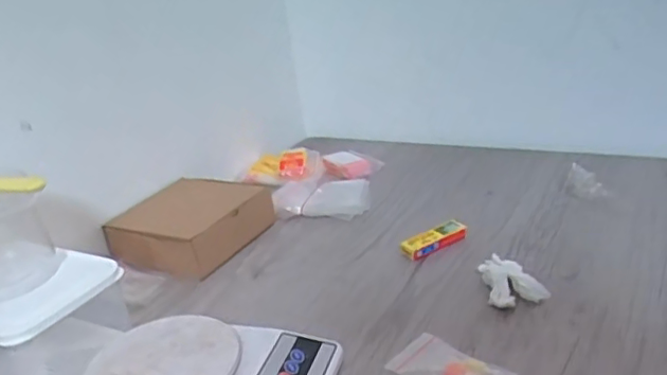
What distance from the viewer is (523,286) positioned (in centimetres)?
60.6

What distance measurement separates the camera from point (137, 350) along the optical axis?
54.9 centimetres

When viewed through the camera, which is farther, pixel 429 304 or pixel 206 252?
pixel 206 252

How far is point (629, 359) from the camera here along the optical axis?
0.513 m

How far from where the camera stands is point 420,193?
87.2 cm

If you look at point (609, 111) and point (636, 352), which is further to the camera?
point (609, 111)

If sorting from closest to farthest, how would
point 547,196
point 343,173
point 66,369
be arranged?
point 66,369 < point 547,196 < point 343,173

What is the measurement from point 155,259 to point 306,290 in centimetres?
20.4

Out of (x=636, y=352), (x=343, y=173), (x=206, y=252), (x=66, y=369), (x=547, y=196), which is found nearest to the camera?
(x=636, y=352)

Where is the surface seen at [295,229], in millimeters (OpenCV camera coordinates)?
(-50, 56, 810)

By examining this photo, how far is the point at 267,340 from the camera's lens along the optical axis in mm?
556

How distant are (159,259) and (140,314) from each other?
0.337 feet

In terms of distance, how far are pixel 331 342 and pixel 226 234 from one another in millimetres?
239

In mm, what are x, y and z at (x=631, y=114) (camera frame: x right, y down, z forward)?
(509, -124, 1034)

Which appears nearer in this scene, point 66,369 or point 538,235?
point 66,369

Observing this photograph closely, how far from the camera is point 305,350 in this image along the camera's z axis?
551 mm

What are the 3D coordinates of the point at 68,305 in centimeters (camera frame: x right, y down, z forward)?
(-23.6, 10.5, 53.9)

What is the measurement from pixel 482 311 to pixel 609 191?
0.989 feet

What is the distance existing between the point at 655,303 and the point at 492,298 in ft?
0.494

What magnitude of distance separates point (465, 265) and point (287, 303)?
20.4cm

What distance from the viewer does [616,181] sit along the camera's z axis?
799mm

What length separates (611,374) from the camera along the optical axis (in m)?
0.500

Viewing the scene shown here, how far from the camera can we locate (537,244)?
694 mm
